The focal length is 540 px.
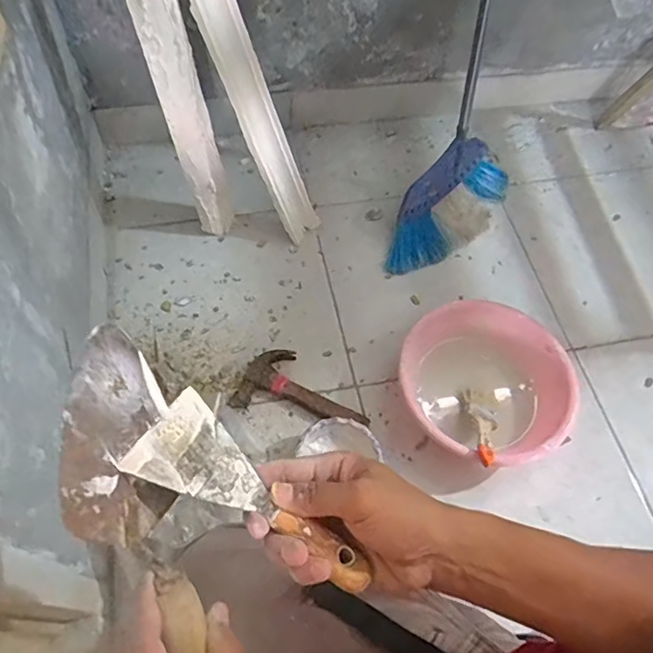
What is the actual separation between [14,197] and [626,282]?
1.067m

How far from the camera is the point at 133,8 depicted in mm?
728

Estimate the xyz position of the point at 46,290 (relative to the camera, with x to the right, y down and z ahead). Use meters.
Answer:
(-0.353, -0.045, 0.681)

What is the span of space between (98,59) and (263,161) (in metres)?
0.358

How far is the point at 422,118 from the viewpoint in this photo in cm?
123.9

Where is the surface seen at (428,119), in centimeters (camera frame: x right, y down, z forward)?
(23.3, -47.6, 123.9)

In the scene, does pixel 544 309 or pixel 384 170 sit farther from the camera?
pixel 384 170

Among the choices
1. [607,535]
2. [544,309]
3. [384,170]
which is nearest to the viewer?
[607,535]

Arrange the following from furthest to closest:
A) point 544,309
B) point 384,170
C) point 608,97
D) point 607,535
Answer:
point 608,97
point 384,170
point 544,309
point 607,535

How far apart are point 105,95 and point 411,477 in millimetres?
899

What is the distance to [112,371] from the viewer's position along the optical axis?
0.344 meters

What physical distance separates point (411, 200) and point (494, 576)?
815 millimetres

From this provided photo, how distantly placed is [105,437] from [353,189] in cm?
90.6

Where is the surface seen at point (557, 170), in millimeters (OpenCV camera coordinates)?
(511, -345, 1196)

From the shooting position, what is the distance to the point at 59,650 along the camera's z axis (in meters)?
0.666

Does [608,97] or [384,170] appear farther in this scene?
[608,97]

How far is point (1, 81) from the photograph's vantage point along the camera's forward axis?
0.612 m

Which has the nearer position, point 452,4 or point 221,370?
point 221,370

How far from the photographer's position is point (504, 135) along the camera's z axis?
121.4cm

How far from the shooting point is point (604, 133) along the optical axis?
125.6 cm

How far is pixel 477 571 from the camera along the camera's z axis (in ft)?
1.169

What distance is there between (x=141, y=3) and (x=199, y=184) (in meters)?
0.295

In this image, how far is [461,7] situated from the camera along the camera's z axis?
1036mm
